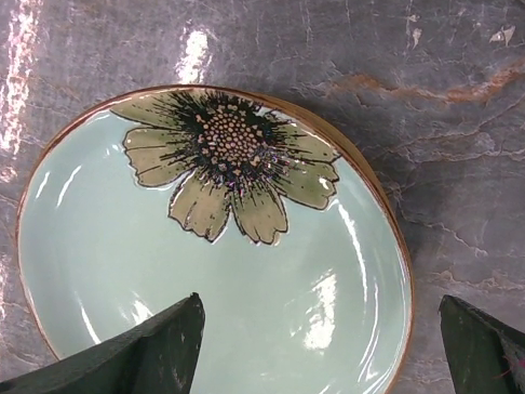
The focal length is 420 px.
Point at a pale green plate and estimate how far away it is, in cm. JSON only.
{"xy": [286, 302], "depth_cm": 21.7}
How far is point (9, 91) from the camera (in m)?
0.218
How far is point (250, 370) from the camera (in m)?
0.232
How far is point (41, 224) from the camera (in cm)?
20.4
